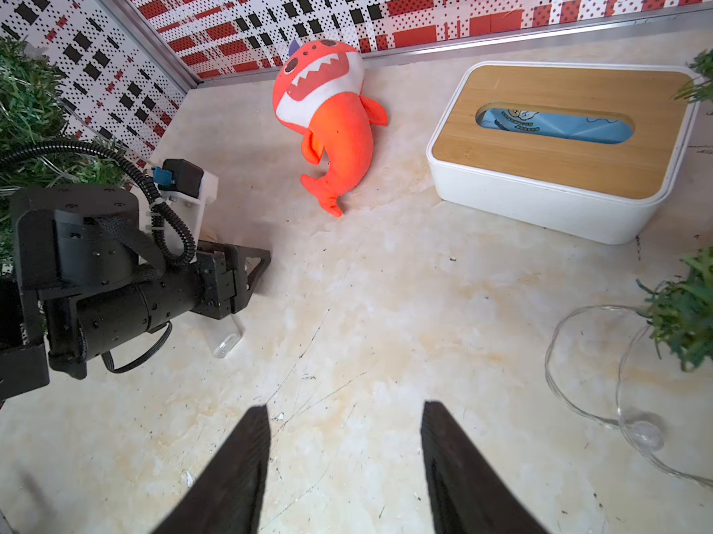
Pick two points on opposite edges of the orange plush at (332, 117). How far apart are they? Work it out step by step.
Actual span ≈ 18.0 cm
Opposite edges: (305, 44), (357, 184)
Span in pixels = √((357 − 305)² + (184 − 44)²) = 149 px
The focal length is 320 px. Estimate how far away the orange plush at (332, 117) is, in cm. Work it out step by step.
Distance from the camera = focal length × actual span / span in pixels = 320 × 18.0 / 149 = 38.7 cm
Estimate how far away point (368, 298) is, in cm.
33.8
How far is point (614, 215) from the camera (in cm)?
24.1
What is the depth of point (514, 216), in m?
0.306
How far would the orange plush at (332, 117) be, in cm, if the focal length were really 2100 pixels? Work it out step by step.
Distance from the camera = focal length × actual span / span in pixels = 2100 × 18.0 / 149 = 253.7 cm
